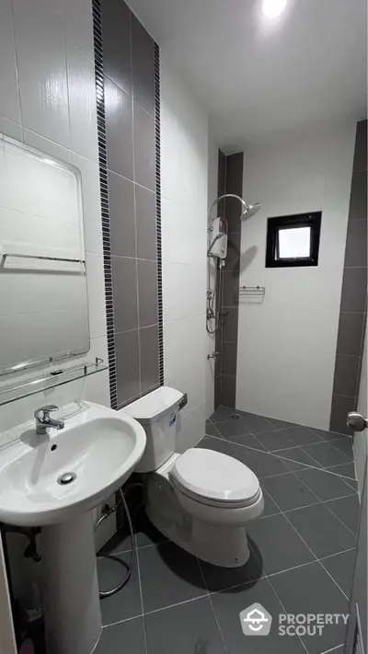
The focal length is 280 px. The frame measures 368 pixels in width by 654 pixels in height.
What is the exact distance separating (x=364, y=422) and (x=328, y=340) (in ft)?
6.34

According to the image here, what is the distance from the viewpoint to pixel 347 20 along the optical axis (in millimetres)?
1374

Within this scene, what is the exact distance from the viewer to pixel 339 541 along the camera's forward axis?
1480mm

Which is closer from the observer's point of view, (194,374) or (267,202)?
(194,374)

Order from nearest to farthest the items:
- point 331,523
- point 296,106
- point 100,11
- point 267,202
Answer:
point 100,11 < point 331,523 < point 296,106 < point 267,202

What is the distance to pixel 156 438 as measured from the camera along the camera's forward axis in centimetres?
144

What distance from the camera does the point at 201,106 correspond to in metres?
1.99

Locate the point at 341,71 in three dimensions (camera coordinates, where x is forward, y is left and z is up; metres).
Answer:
(1.70, -0.98, 1.58)

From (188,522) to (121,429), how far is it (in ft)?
2.26

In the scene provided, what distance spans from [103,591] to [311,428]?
6.99 feet

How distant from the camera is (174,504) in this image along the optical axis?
1.42 metres

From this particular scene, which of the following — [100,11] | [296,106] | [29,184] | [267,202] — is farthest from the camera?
[267,202]

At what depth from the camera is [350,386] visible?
2.44 metres

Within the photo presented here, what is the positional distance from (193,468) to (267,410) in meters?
1.69

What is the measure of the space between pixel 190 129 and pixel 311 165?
1140mm

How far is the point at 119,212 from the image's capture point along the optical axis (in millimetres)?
1359

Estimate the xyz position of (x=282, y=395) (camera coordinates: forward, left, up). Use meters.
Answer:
(2.73, -0.98, -0.68)

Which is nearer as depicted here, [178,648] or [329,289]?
[178,648]

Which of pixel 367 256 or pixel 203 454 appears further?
pixel 367 256

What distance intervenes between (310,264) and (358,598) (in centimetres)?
226

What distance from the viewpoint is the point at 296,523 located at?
5.21 feet

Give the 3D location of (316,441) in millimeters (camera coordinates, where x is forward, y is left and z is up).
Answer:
(2428, -1163, -1005)

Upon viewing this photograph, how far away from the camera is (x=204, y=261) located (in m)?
2.21
